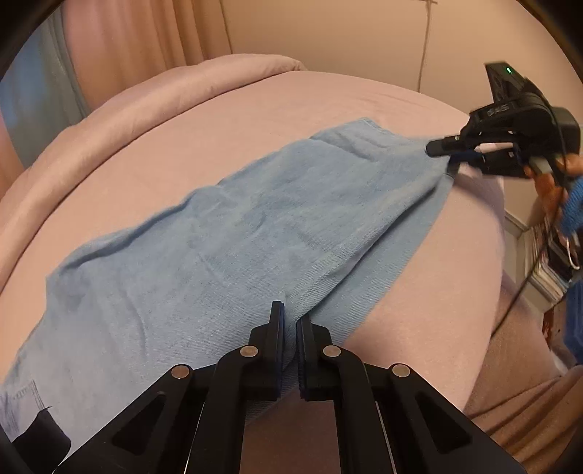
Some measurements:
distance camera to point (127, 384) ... 4 in
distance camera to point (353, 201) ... 7 in
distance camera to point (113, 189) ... 11 in
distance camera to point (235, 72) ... 19 in
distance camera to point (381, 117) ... 12 in
